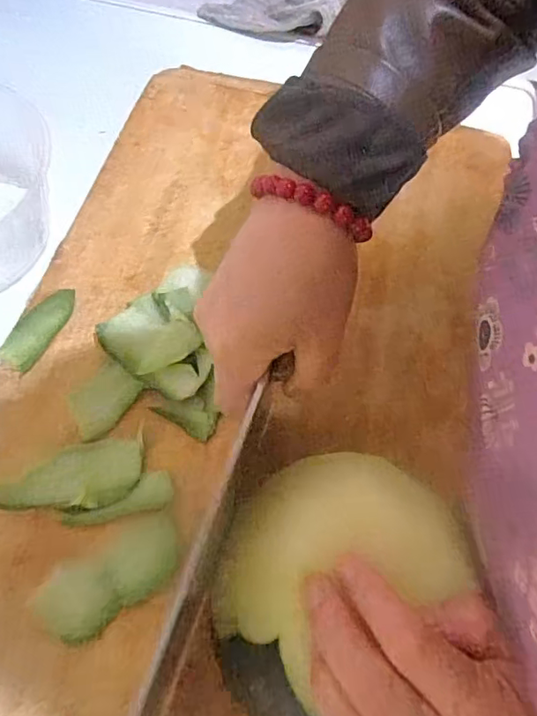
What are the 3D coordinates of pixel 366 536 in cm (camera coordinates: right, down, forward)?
(4.5, 7.8, 27.0)

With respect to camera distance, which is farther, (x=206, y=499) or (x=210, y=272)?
(x=210, y=272)

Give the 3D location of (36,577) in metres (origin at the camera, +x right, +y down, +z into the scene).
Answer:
(-0.124, 0.111, 0.316)

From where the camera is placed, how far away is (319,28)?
0.53 metres

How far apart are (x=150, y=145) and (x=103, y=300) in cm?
15.1

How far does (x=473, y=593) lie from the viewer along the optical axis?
0.26m

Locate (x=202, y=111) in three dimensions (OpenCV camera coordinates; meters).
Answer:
(-0.060, -0.224, 0.452)

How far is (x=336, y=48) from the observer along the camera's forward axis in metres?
0.23

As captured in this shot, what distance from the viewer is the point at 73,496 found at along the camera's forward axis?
1.086ft

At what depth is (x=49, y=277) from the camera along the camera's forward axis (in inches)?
15.10

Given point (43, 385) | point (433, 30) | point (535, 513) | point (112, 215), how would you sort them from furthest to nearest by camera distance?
point (112, 215) → point (43, 385) → point (433, 30) → point (535, 513)

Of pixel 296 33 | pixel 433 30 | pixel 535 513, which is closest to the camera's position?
pixel 535 513

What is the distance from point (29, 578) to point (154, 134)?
33.4 cm

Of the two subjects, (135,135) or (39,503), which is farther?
(135,135)

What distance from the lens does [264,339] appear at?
0.25 metres

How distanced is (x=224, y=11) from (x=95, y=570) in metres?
0.56

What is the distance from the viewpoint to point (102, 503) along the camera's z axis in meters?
0.33

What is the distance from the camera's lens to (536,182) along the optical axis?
7.48 inches

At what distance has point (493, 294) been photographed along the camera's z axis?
22.1 centimetres

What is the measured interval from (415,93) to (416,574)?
21.7 cm

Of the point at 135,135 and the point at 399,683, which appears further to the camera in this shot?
the point at 135,135

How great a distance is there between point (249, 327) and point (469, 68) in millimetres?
160

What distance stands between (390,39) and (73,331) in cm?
26.9
